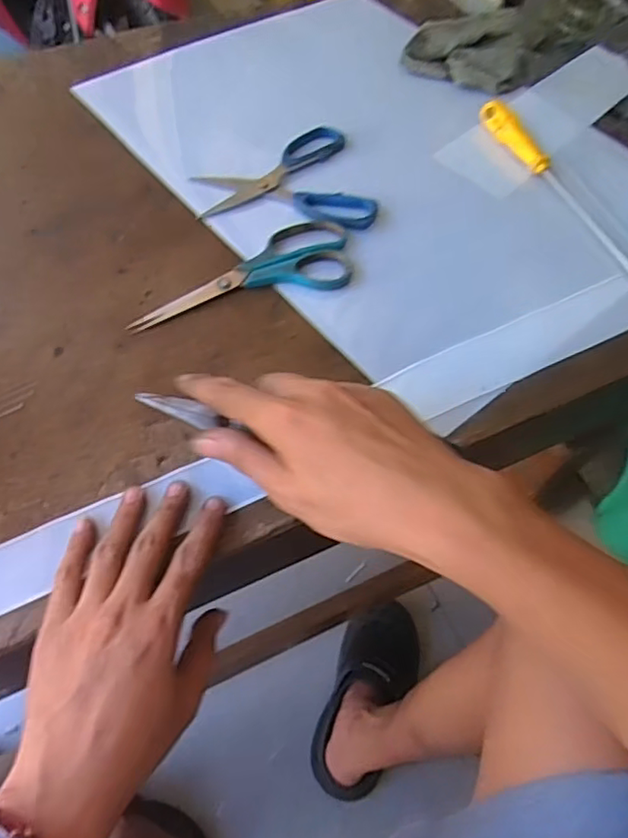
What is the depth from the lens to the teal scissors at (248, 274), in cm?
50.6
